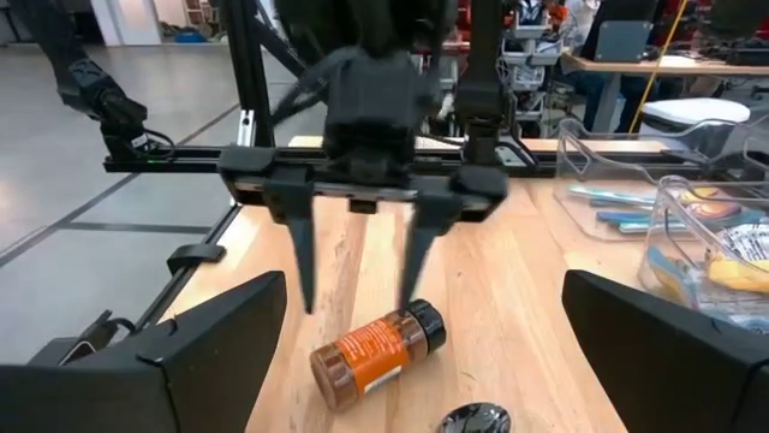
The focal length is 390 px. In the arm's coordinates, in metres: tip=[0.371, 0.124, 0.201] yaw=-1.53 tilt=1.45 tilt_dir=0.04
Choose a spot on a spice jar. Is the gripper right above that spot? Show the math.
Spice jar: pixel (374, 349)
Going straight down, the gripper lands: below the image
Error right in the image ≈ -0.027 m
Error up in the image ≈ 0.119 m
Image right, in the arm's axes = (cos(yaw), sin(yaw)) = (cos(-1.53), sin(-1.53)) = (0.041, -0.999)
Image up, in the arm's axes = (-sin(yaw), cos(yaw)) = (0.999, 0.041)
Move = error right × image right + error up × image up = -0.027 × (0.041, -0.999) + 0.119 × (0.999, 0.041) = (0.118, 0.032) m
Goal = tip + move = (0.371, 0.124) + (0.118, 0.032) = (0.489, 0.156) m
Length of the move = √(0.118² + 0.032²) = 0.122 m
Lined up (within 0.02 m)? 0.122 ≥ 0.02, so no
